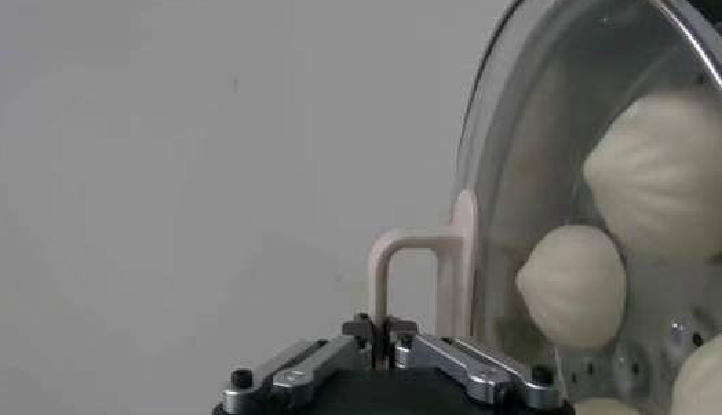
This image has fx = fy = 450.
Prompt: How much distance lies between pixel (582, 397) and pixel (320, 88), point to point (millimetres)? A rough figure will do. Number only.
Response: 407

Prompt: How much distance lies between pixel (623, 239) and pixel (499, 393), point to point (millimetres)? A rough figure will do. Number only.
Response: 114

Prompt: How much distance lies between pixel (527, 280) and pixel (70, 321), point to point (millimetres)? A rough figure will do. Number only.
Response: 540

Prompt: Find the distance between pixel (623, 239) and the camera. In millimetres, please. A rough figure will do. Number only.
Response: 216

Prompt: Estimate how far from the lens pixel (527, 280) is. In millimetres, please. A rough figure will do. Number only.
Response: 286

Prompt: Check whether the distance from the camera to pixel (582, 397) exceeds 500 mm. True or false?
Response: False

